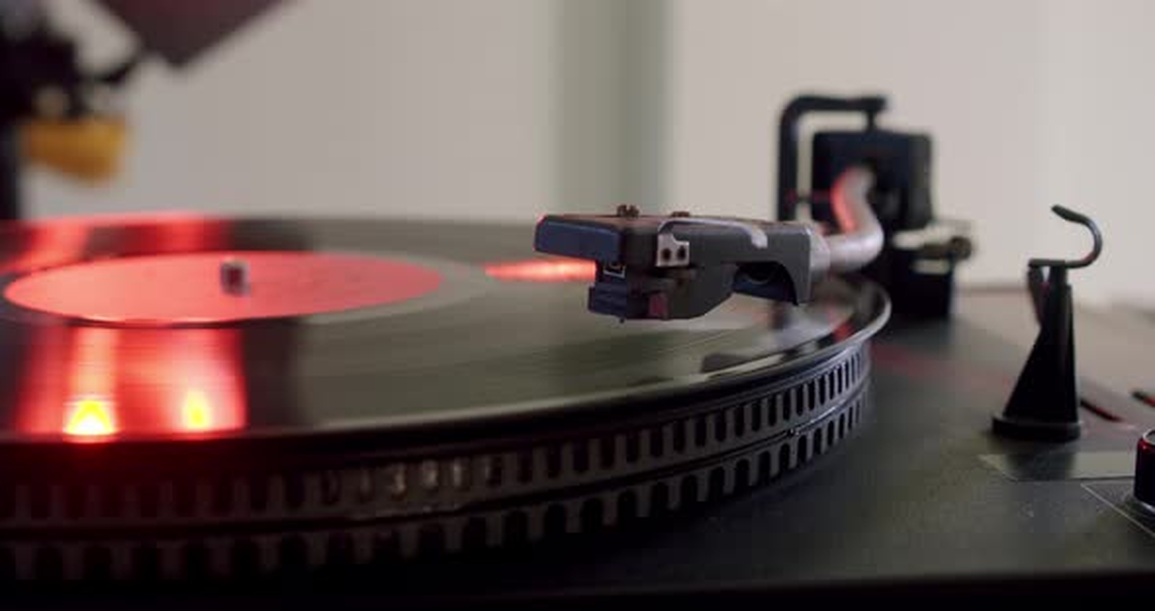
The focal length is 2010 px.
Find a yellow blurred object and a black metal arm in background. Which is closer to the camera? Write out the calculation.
Yellow blurred object: pixel (75, 145), depth ≈ 84.1 cm
Black metal arm in background: pixel (793, 140), depth ≈ 52.8 cm
Compare the depths: 52.8 < 84.1
Closer: black metal arm in background
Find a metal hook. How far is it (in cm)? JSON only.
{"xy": [1073, 261], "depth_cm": 40.7}
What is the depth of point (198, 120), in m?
1.044
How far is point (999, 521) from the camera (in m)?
0.370
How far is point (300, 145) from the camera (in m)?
1.058
